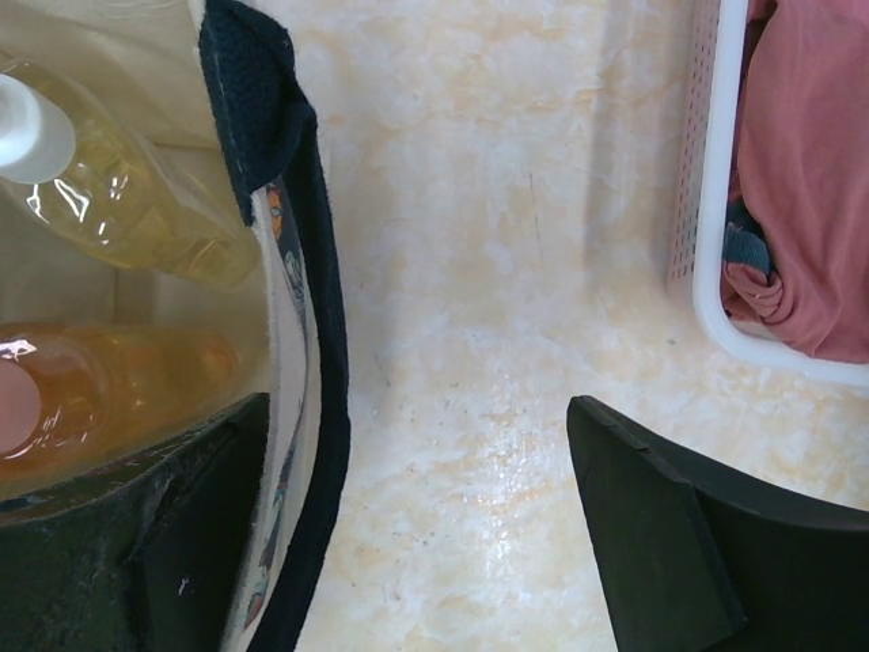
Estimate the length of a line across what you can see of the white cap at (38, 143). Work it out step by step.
True size: about 2.9 cm
Edges: (38, 94), (38, 182)
Size in pixels = 182 - 94 = 88 px
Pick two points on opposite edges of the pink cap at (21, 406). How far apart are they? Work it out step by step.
True size: about 2.4 cm
Edges: (21, 367), (21, 444)
Size in pixels = 444 - 367 = 77 px
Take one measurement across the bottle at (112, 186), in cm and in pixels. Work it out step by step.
True size: about 4.9 cm
Edges: (70, 241), (147, 142)
Size in pixels = sqrt((147 - 70)^2 + (241 - 142)^2) = 125 px
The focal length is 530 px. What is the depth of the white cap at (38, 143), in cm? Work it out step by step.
Depth = focal length * true size / size in pixels = 530 * 2.9 / 88 = 17.5 cm
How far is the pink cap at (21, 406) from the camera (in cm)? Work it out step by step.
Depth = focal length * true size / size in pixels = 530 * 2.4 / 77 = 16.5 cm
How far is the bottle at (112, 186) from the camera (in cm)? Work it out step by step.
Depth = focal length * true size / size in pixels = 530 * 4.9 / 125 = 20.8 cm
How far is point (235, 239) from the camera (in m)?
0.30
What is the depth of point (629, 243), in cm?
37.2
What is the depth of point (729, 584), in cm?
7.2
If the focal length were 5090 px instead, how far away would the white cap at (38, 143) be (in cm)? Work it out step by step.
Depth = focal length * true size / size in pixels = 5090 * 2.9 / 88 = 167.7 cm
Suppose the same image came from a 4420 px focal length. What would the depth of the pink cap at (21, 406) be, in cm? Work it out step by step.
Depth = focal length * true size / size in pixels = 4420 * 2.4 / 77 = 137.8 cm
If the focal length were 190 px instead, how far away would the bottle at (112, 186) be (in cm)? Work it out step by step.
Depth = focal length * true size / size in pixels = 190 * 4.9 / 125 = 7.4 cm
